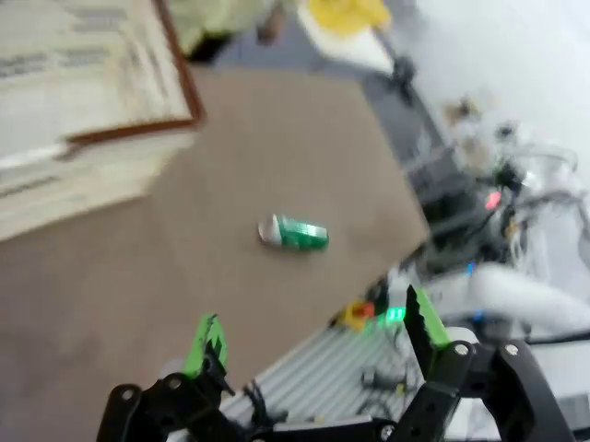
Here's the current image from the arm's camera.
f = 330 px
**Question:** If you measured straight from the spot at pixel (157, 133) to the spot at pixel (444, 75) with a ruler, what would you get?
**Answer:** 438.2 cm

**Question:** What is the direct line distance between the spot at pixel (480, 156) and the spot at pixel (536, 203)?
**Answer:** ~189.6 cm

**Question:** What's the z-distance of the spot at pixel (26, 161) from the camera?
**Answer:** 20.9 cm or so.

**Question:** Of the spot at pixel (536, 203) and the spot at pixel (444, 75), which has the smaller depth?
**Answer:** It looks like the spot at pixel (536, 203) is nearer.

